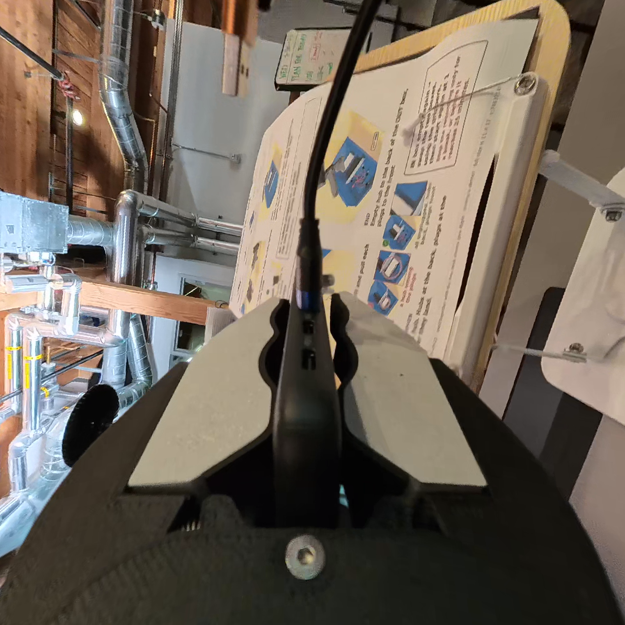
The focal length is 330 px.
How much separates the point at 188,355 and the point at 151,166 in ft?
7.19

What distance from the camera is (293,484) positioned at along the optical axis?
6.0 centimetres

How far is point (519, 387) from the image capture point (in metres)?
0.41

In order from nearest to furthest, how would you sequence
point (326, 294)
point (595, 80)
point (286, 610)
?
point (286, 610), point (326, 294), point (595, 80)

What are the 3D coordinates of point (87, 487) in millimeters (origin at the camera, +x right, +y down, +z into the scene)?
(-42, 33, 60)

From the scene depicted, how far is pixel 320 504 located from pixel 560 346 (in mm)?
400

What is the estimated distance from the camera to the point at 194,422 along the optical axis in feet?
0.24

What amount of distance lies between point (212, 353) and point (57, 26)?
434.5cm

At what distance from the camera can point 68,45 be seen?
309.7 centimetres

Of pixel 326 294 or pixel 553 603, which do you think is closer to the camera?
pixel 553 603

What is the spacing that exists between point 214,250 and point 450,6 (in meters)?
3.61

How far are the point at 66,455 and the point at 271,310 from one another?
1.83 meters

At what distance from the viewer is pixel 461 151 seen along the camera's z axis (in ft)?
0.79

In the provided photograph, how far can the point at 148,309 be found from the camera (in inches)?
102.70

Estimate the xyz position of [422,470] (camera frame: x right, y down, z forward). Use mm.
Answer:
(21, 31, 64)

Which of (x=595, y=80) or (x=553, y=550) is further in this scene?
(x=595, y=80)

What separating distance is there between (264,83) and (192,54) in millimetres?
912

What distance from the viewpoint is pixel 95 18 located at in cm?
333.7

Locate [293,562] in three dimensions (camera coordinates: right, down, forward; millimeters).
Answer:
(-3, 38, 48)

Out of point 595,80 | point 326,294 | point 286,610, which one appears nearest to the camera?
point 286,610

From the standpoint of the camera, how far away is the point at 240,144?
424.2cm

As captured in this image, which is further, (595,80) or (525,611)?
(595,80)

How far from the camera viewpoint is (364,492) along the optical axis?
69 mm
